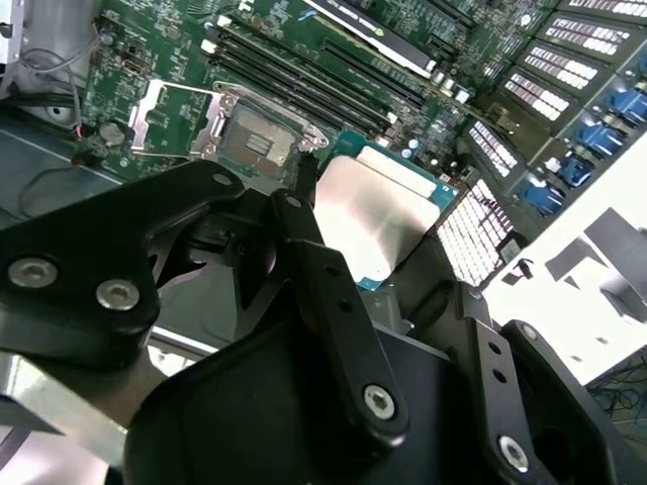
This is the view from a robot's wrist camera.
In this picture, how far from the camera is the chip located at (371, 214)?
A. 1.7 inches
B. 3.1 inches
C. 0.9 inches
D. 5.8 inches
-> D.
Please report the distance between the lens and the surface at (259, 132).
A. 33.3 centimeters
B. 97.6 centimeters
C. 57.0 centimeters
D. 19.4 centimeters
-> A.
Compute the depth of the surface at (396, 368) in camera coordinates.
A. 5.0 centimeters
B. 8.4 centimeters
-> B.
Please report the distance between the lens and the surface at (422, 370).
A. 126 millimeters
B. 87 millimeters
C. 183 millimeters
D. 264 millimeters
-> B.
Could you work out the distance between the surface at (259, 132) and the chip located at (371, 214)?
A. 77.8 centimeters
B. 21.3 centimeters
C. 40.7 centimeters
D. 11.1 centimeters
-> B.
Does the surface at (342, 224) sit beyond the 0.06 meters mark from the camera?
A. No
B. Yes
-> B.
